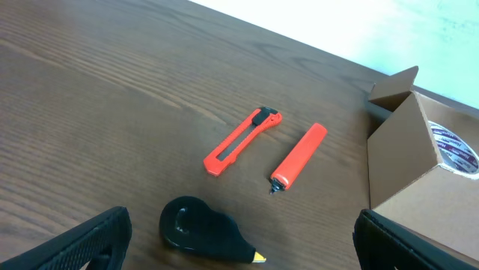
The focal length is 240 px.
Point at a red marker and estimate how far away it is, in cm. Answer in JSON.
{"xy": [287, 172], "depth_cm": 25.6}
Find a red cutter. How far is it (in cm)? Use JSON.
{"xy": [265, 117], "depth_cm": 32.6}
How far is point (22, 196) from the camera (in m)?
0.199
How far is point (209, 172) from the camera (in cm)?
25.8
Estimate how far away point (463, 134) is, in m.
0.328
